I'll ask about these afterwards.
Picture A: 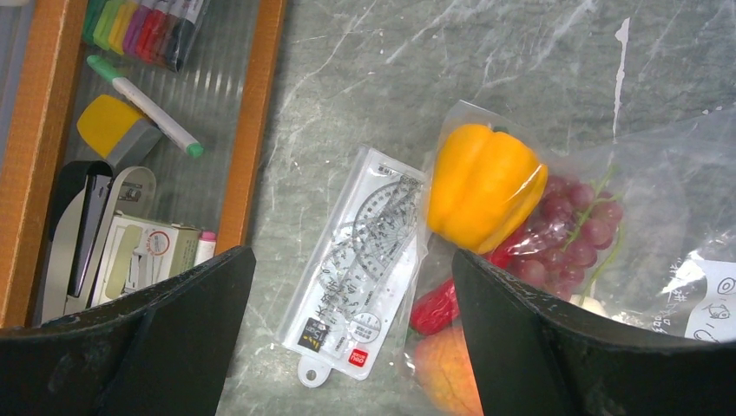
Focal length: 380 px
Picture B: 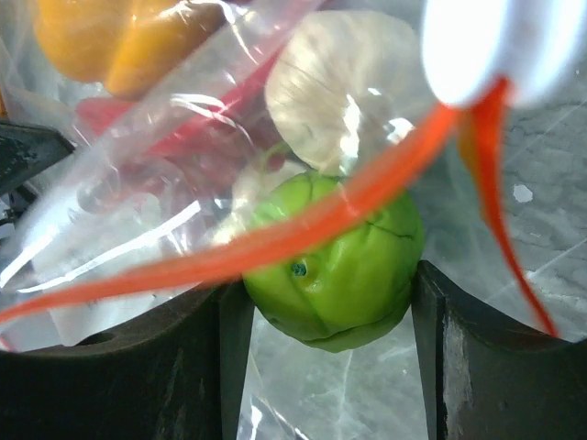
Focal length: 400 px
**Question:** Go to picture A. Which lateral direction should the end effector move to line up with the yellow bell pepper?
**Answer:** right

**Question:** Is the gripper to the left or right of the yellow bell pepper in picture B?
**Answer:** right

